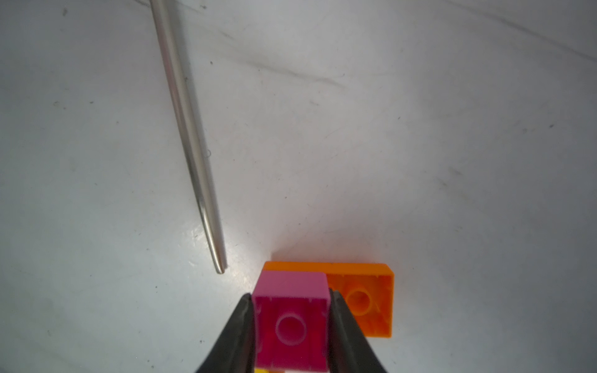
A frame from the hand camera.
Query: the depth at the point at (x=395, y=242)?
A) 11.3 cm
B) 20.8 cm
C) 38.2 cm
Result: A)
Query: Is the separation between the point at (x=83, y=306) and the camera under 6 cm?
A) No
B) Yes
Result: A)
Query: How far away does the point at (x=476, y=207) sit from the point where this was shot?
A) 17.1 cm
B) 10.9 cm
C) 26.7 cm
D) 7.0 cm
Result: B)
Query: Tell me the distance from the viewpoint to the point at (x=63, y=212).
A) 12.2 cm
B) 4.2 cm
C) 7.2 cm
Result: A)
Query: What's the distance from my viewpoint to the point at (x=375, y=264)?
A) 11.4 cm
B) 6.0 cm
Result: A)
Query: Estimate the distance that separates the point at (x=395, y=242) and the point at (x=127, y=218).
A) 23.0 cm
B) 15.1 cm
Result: B)
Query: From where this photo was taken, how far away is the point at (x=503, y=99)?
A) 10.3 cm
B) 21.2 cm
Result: A)
